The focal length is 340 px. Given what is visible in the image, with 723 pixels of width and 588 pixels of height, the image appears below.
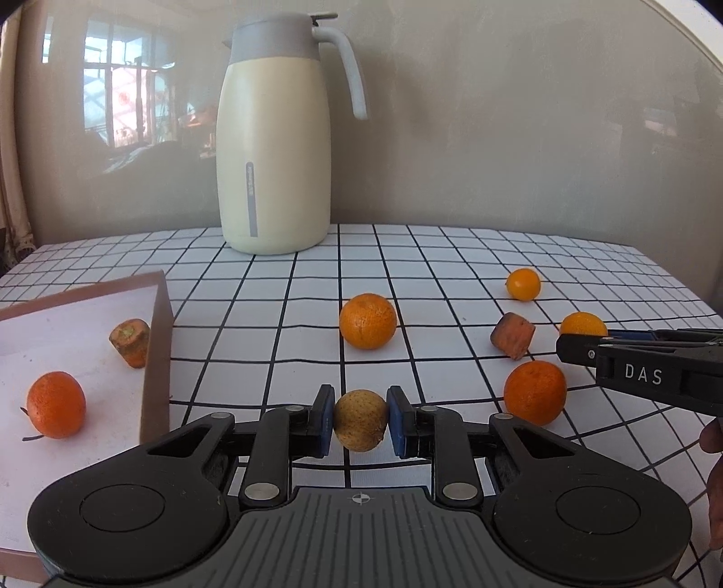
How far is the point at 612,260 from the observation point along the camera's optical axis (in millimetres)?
420

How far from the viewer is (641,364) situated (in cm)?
9.7

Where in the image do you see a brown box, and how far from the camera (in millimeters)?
(156, 358), 173 millimeters

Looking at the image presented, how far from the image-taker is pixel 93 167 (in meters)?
0.39

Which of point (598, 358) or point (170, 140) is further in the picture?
point (170, 140)

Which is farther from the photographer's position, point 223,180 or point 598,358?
point 223,180

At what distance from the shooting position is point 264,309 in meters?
0.27

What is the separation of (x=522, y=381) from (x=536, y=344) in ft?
0.29

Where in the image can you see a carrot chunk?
[513,335]

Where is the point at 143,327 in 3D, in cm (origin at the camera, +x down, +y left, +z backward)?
(1.1, 15.2, -20.3)

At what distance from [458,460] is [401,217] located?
45.2 centimetres

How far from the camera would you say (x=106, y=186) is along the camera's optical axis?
1.362 ft

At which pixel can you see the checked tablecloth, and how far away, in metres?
(289, 326), 0.255 metres

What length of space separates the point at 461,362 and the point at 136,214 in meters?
0.53

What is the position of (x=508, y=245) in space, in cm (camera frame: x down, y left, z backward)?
(-9.1, -20.1, -42.4)

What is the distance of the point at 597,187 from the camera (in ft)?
1.52

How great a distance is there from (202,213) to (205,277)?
206 mm

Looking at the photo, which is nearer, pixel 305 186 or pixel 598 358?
pixel 598 358

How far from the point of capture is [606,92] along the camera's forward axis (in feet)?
1.21

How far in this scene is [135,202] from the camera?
438 millimetres
